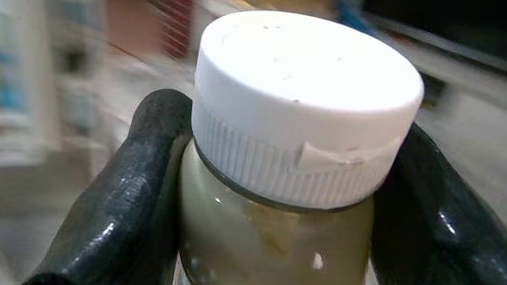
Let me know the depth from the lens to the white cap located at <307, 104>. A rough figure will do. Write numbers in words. Fifty-five millimetres
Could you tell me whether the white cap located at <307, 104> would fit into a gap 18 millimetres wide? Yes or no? No
